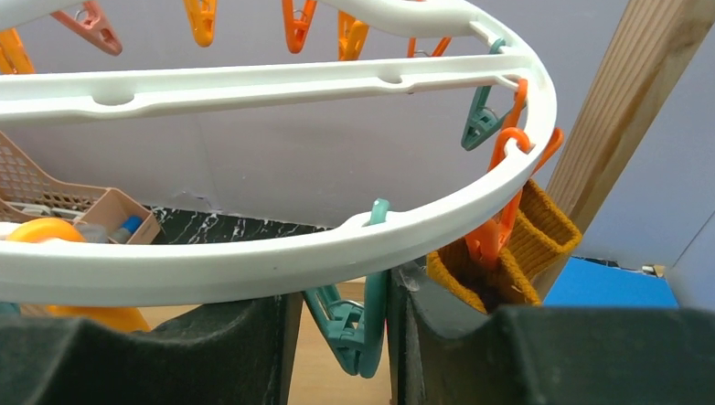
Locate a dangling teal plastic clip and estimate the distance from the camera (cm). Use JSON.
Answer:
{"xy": [346, 325], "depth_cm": 12.3}

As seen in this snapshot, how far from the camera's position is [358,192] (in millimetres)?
672

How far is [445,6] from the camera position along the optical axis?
0.596 feet

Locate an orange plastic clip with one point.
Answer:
(489, 243)

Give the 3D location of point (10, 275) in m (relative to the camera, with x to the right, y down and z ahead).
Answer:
(-0.069, 0.015, 0.079)

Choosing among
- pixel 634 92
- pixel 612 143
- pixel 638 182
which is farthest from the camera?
pixel 638 182

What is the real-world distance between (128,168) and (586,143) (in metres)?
0.761

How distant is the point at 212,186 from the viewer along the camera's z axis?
0.730m

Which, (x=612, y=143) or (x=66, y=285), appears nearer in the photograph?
(x=66, y=285)

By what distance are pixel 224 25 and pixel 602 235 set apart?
653mm

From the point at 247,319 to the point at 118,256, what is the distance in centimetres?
2.9

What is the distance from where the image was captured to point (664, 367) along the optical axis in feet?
0.100

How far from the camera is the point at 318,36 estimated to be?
0.524m

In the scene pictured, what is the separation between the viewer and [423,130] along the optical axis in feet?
1.897

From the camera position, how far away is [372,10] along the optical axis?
178 millimetres

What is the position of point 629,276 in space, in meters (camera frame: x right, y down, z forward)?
(0.433, 0.118, 0.617)

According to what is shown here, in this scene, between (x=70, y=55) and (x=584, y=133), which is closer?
(x=584, y=133)

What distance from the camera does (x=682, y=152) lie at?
519 mm

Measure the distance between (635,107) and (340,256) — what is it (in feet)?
0.637
